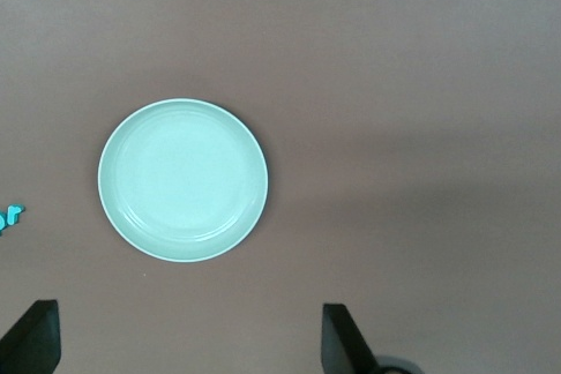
Give the along-axis distance from the fingertip plane to the blue plate @ 181,166. Give it in mm.
Answer: 377 millimeters
Does the blue plate @ 181,166 lie on the left-hand or right-hand side of the gripper?
Answer: left
